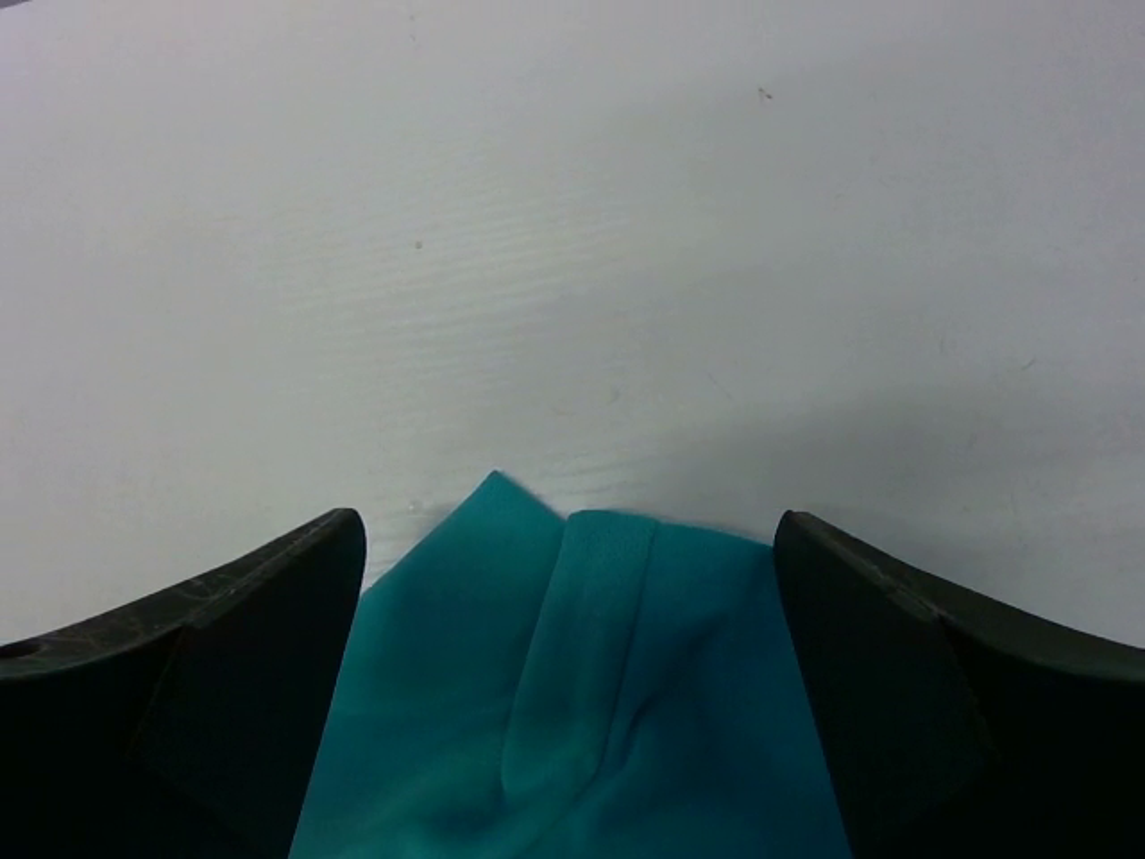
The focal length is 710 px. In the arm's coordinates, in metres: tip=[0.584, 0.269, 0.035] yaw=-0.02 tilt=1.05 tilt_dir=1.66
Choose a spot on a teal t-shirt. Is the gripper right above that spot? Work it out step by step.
Teal t-shirt: at (575, 688)
Where the gripper would land: (571, 519)
Error right in the image ~ 0.002 m
Error up in the image ~ -0.038 m
Image right, in the arm's axes = (cos(yaw), sin(yaw)) = (cos(-0.02), sin(-0.02)) = (1.000, -0.020)
Image up, in the arm's axes = (-sin(yaw), cos(yaw)) = (0.020, 1.000)
Move = error right * image right + error up * image up = 0.002 * (1.000, -0.020) + (-0.038) * (0.020, 1.000) = (0.001, -0.038) m
Goal = tip + move = (0.584, 0.269) + (0.001, -0.038) = (0.585, 0.231) m
Distance to move = sqrt(0.001**2 + (-0.038)**2) = 0.038 m
Lined up (within 0.02 m)? 0.038 >= 0.02, so no
